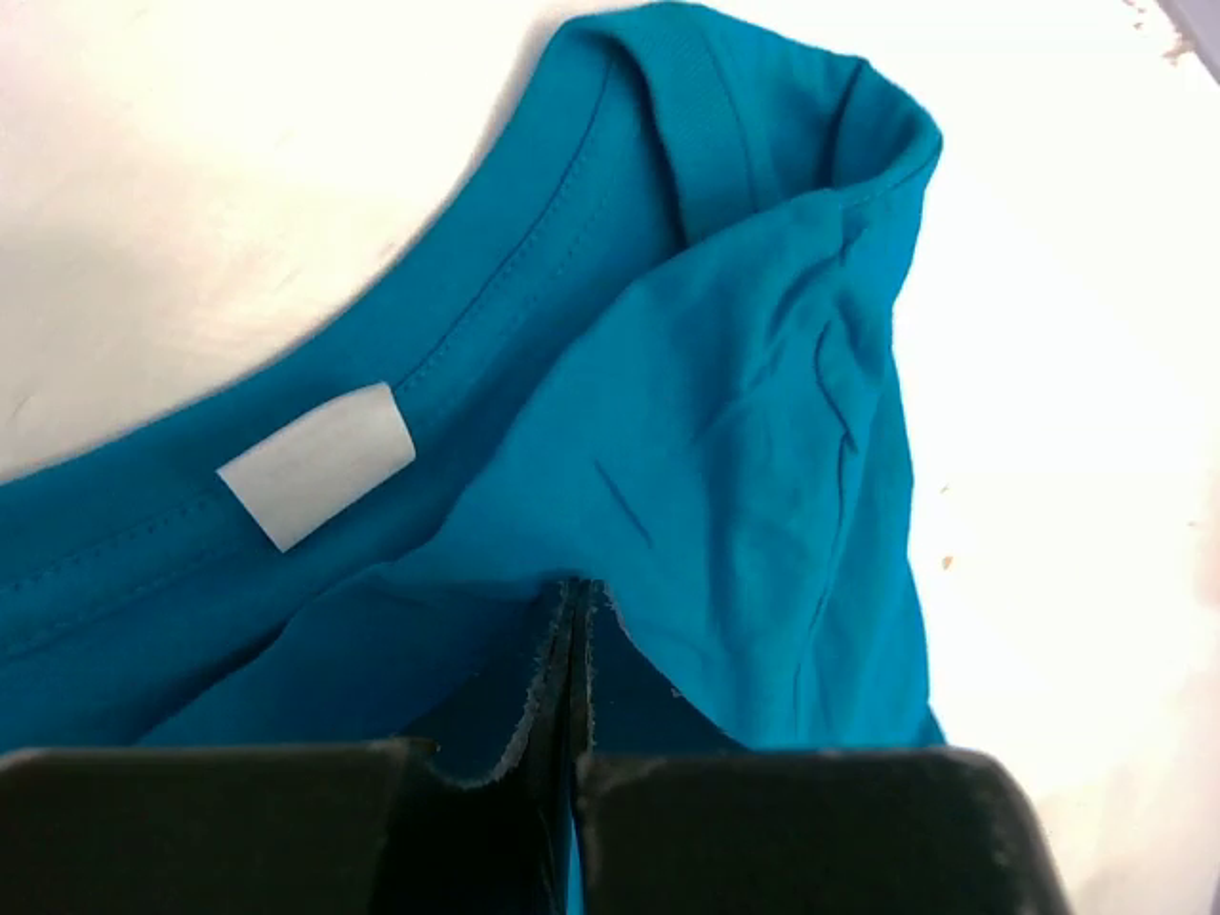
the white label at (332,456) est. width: 1.7 cm
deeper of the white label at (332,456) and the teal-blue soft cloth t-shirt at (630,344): The teal-blue soft cloth t-shirt
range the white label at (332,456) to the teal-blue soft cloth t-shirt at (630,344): 5.9 cm
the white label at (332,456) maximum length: 2.8 cm
